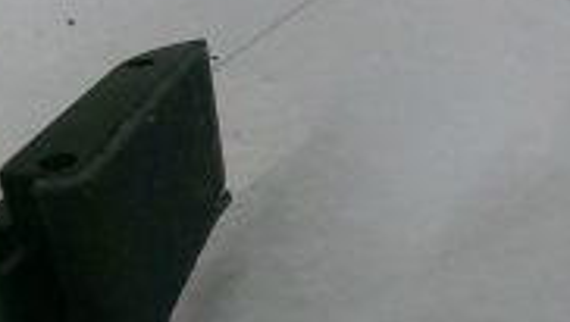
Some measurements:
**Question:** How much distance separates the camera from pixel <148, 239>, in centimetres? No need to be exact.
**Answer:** 8 centimetres.

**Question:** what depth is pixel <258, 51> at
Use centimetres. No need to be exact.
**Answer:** 13 centimetres.

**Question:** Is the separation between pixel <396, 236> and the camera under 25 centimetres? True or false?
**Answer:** True.

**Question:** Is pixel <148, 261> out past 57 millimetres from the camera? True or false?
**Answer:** True.

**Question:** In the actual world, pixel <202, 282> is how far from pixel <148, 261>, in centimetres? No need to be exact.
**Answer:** 3 centimetres.

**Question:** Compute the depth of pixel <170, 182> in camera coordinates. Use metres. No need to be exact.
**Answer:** 0.09 metres.

